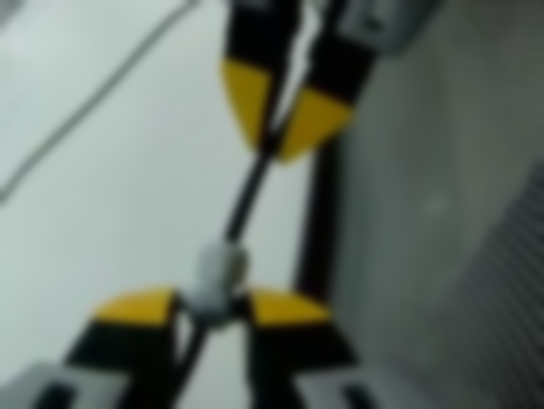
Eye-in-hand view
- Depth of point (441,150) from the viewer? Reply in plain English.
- From where the picture was taken, point (441,150) is about 9.8 in away.
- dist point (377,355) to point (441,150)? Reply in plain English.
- In the real scene, point (377,355) and point (441,150) are separated by 6.4 in, point to point.
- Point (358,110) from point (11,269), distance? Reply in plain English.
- Measured in 3D, the distance from point (358,110) to point (11,269) is 17.3 in.
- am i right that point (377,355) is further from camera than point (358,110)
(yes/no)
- No
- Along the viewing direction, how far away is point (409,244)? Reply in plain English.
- The depth at point (409,244) is 9.2 in.
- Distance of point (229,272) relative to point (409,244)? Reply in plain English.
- Between point (409,244) and point (229,272), the distance is 6.6 in.
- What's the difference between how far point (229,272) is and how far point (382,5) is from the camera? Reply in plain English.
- The additional distance from the camera to point (229,272), beyond point (382,5), is 1.0 in.
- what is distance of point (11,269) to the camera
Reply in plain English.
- From where the picture was taken, point (11,269) is about 13.0 in away.
